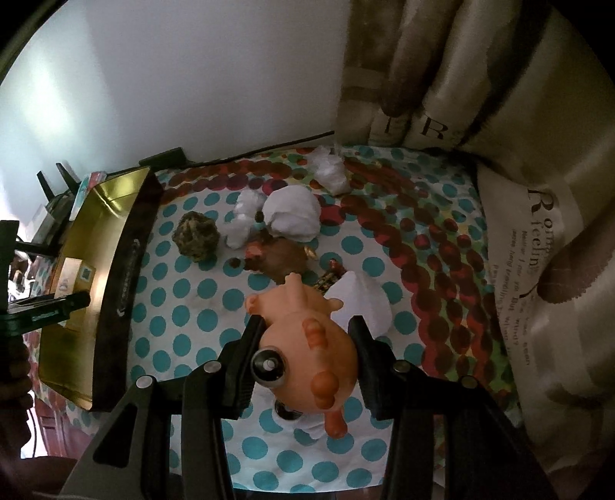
Query: Which one is deeper in the image, the spot at pixel (444,248) or the spot at pixel (454,375)? Answer in a sentence.
Result: Comparing the spot at pixel (444,248) and the spot at pixel (454,375), the more distant object is the spot at pixel (444,248).
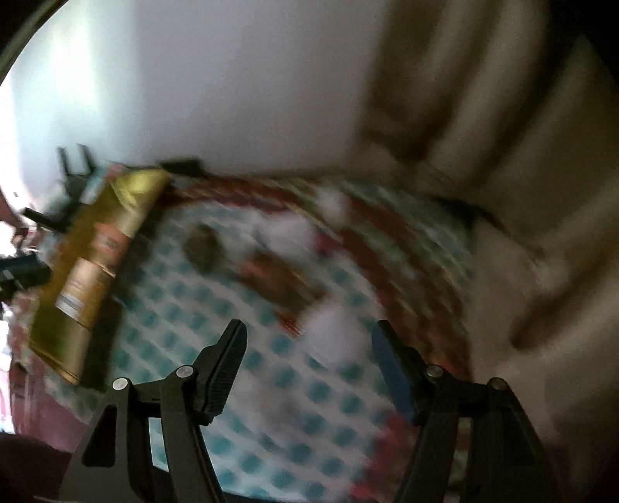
Query: Which one is deeper in the image, the spot at pixel (395,317) or the spot at pixel (368,127)? Answer in a sentence.
Result: Comparing the spot at pixel (395,317) and the spot at pixel (368,127), the more distant object is the spot at pixel (368,127).
